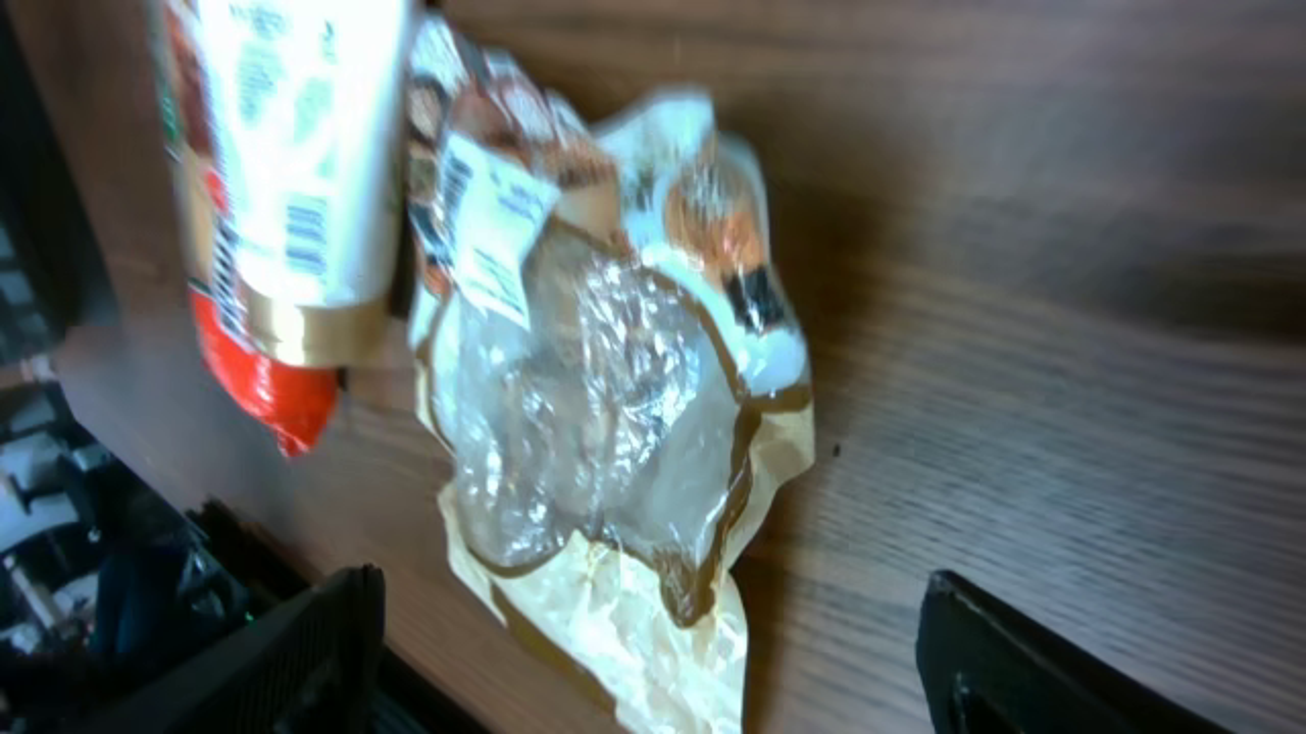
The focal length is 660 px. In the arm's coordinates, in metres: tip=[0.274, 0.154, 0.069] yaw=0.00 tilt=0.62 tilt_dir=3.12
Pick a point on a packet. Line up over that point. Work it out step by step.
Packet: at (605, 337)
Going straight down, the gripper lands at: (796, 454)
Gap right in the image ≈ -0.046 m
Gap up in the image ≈ 0.016 m
Image right, in the arm's axes = (cos(yaw), sin(yaw)) = (cos(0.00), sin(0.00)) = (1.000, 0.000)
Image up, in the arm's axes = (-sin(yaw), cos(yaw)) = (0.000, 1.000)
Move = gap right · image right + gap up · image up = -0.046 · (1.000, 0.000) + 0.016 · (0.000, 1.000) = (-0.046, 0.016) m
New position = tip + move = (0.274, 0.154) + (-0.046, 0.016) = (0.228, 0.170) m
Length of the move = √((-0.046)² + 0.016²) = 0.049 m
Already lined up (within 0.02 m)? 0.049 ≥ 0.02, so no
